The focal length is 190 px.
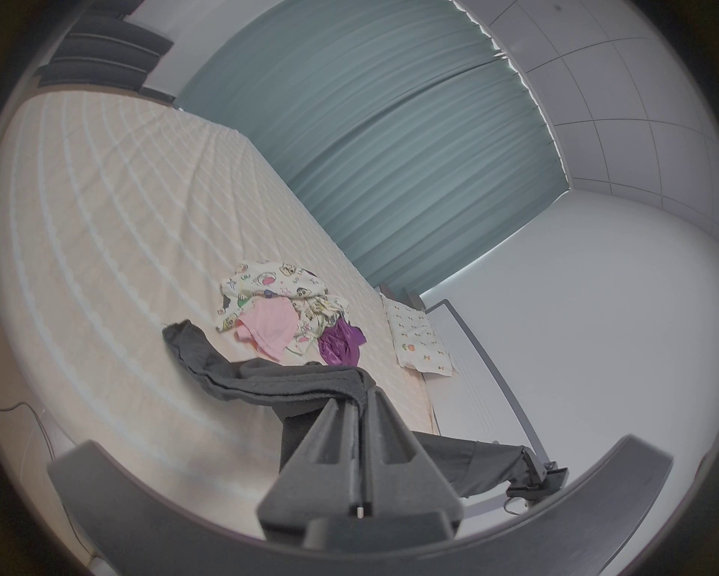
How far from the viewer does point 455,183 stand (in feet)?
4.817

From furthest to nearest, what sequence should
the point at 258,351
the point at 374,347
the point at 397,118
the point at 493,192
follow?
1. the point at 493,192
2. the point at 397,118
3. the point at 374,347
4. the point at 258,351

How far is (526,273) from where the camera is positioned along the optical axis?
4.021 ft

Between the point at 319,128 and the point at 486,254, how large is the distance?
1920 mm

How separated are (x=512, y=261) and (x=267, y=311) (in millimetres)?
1871

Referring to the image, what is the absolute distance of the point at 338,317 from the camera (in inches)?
22.71

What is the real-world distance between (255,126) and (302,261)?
1.468 meters

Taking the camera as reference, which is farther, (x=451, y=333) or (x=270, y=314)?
(x=451, y=333)

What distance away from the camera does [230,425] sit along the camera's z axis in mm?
224

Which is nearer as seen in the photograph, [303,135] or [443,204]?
[303,135]

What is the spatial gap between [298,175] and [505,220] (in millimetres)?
2004

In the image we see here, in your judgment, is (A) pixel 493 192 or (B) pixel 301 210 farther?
(A) pixel 493 192

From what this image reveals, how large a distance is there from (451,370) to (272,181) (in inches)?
61.16

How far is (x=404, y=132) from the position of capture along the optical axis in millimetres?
1291

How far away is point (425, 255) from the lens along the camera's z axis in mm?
1784

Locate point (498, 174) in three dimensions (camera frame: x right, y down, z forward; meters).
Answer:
(1.310, -1.064, 1.406)

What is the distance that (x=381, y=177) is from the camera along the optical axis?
4.798 ft

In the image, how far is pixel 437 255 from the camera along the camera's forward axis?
1.783 metres

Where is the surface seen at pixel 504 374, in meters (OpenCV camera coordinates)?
(0.796, 0.474, 0.851)

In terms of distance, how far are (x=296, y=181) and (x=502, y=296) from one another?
73.60 inches

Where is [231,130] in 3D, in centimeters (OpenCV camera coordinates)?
(-77.4, -95.2, 83.6)

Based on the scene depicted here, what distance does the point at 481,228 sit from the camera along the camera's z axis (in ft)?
5.419

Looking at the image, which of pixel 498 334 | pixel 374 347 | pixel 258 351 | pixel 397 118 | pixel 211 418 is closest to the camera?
pixel 211 418
